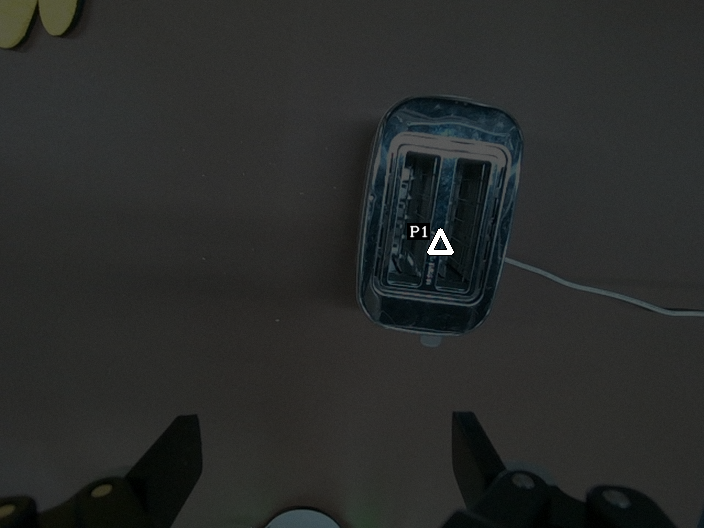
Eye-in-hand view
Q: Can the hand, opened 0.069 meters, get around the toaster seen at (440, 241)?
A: no
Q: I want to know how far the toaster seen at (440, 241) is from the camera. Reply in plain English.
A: From the look of it, the toaster seen at (440, 241) is 0.447 meters from the camera.
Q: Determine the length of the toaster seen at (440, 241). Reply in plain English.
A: At full length, the toaster seen at (440, 241) measures close to 0.244 meters.
